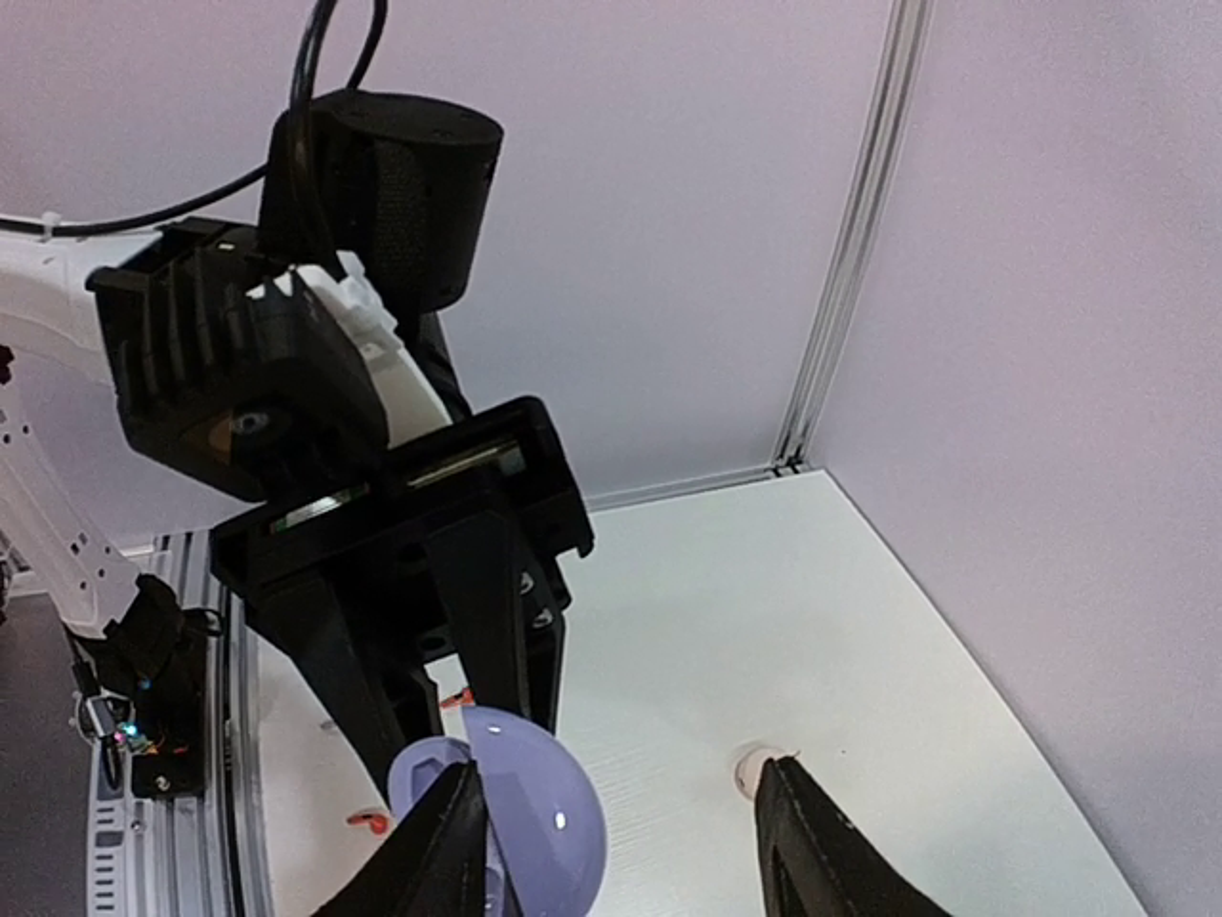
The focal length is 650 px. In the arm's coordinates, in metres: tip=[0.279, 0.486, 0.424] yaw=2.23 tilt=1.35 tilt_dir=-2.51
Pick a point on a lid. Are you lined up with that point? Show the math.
Lid: pixel (541, 812)
Going straight down, the gripper lands: below the picture
Offset right in the picture ≈ -0.013 m
Offset up in the picture ≈ 0.005 m
Picture right, in the arm's axes = (cos(yaw), sin(yaw)) = (cos(2.23), sin(2.23)) = (-0.612, 0.790)
Picture up, in the arm's axes = (-sin(yaw), cos(yaw)) = (-0.790, -0.612)
Move = offset right * picture right + offset up * picture up = -0.013 * (-0.612, 0.790) + 0.005 * (-0.790, -0.612) = (0.004, -0.013) m
New position = tip + move = (0.279, 0.486) + (0.004, -0.013) = (0.283, 0.473) m
Length of the move = sqrt(0.004^2 + (-0.013)^2) = 0.014 m
Lined up (within 0.02 m)? 0.014 < 0.02, so yes
